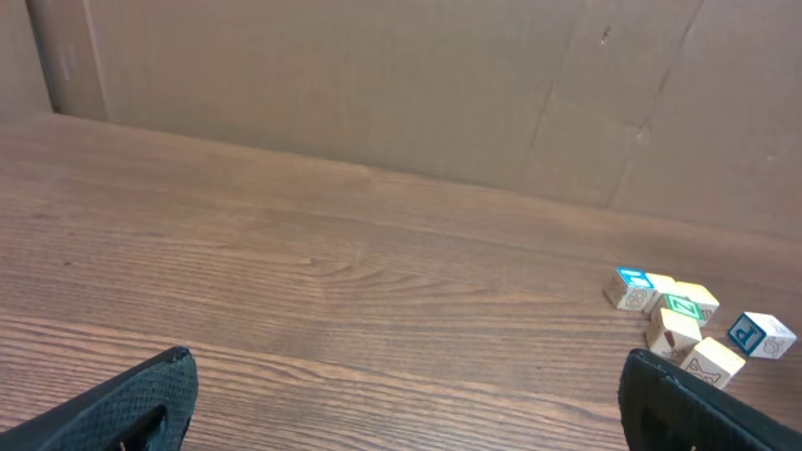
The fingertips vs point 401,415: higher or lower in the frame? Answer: Higher.
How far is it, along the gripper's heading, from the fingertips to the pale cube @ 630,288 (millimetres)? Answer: About 258 mm.
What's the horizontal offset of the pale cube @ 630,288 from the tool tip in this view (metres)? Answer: Right by 0.223 m.
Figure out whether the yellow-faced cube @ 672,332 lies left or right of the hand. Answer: Right.
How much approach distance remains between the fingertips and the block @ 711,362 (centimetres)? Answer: About 17.0 cm.
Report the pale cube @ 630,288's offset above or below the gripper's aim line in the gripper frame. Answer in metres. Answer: Down by 0.156 m.
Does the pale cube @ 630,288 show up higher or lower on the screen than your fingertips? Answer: Higher.
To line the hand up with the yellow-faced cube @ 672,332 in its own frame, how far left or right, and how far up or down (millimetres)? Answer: Right by 231 mm, down by 161 mm.
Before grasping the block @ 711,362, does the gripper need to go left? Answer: No.
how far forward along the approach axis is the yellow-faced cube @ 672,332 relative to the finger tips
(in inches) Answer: About 7.9 in.
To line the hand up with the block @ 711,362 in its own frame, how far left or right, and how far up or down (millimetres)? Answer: Right by 246 mm, down by 166 mm.
